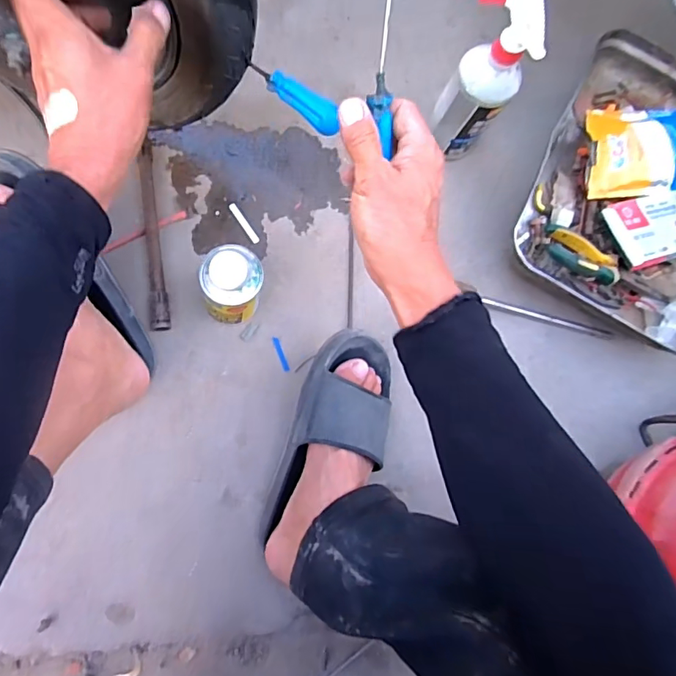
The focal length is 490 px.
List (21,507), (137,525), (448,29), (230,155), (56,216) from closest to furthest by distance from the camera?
1. (56,216)
2. (21,507)
3. (137,525)
4. (230,155)
5. (448,29)

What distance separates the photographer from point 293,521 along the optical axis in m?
0.478

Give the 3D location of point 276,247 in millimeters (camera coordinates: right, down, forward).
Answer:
(-80, -110, 605)

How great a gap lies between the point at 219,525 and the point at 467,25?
2.366 feet

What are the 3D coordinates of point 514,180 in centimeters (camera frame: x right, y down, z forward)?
(21.9, -19.9, 66.2)

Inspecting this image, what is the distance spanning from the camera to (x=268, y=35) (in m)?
0.660

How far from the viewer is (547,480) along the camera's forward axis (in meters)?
0.307

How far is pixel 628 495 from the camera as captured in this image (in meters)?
0.528

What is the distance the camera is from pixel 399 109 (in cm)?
37.5

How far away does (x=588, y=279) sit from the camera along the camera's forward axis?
65.5 centimetres

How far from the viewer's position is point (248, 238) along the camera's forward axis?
60.0cm

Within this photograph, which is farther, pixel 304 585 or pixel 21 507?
pixel 304 585

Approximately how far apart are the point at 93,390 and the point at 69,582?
0.227m

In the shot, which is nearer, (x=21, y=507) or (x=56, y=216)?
(x=56, y=216)

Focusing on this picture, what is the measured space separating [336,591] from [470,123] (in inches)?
20.29

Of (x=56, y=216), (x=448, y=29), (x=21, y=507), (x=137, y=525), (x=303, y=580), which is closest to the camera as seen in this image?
(x=56, y=216)

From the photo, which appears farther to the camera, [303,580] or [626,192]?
[626,192]

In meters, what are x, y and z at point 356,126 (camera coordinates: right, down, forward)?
(0.010, -0.151, 0.359)

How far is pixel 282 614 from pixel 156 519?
0.577 feet

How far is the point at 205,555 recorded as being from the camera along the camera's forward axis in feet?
1.725

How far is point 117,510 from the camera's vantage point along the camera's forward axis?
511mm

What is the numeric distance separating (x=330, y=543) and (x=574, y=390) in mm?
377

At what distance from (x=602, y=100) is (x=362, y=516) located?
2.039 ft
